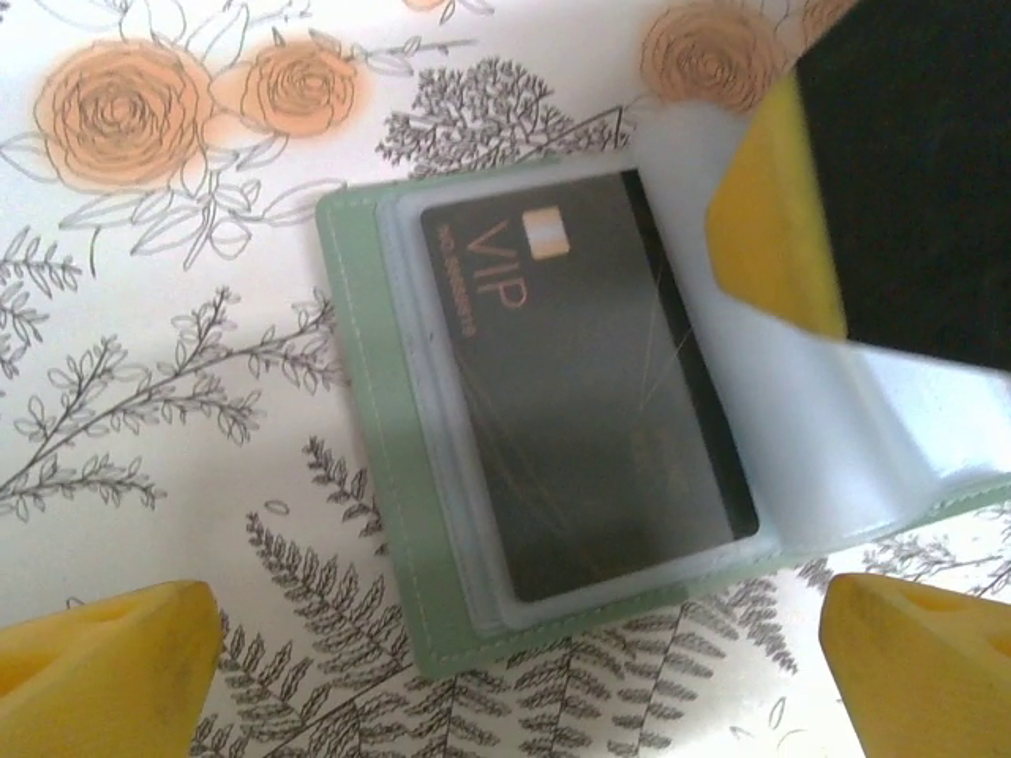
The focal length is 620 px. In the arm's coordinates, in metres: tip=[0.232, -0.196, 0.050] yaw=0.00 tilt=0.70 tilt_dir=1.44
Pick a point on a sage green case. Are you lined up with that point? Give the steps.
Sage green case: pixel (838, 433)
Where the gripper would land, going straight down: (506, 587)
Gap right in the image ≈ 0.071 m
Gap up in the image ≈ 0.030 m
Image right, in the arm's axes = (cos(yaw), sin(yaw)) = (cos(0.00), sin(0.00)) = (1.000, 0.000)
Image up, in the arm's axes = (-sin(yaw), cos(yaw)) = (0.000, 1.000)
Move = gap right × image right + gap up × image up = 0.071 × (1.000, 0.000) + 0.030 × (0.000, 1.000) = (0.071, 0.030) m
New position = tip + move = (0.232, -0.196) + (0.071, 0.030) = (0.303, -0.166) m
Distance to move = √(0.071² + 0.030²) = 0.077 m
Lined up (within 0.02 m)? 0.077 ≥ 0.02, so no
